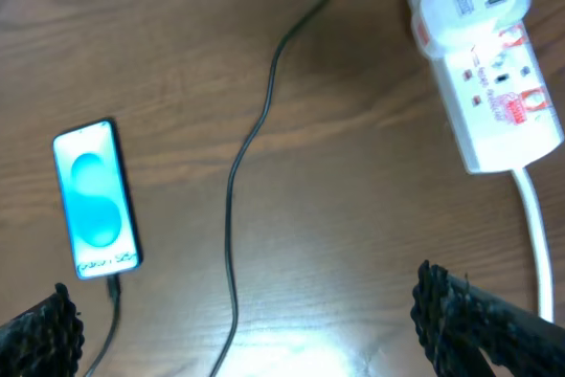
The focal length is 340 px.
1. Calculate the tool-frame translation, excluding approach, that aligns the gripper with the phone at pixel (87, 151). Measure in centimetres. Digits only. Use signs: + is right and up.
-15.8, -4.4
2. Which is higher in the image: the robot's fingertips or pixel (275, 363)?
The robot's fingertips
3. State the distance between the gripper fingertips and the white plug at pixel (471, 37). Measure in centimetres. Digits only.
27.6
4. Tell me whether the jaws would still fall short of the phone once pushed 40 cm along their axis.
No
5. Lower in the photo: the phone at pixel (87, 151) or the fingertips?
The fingertips
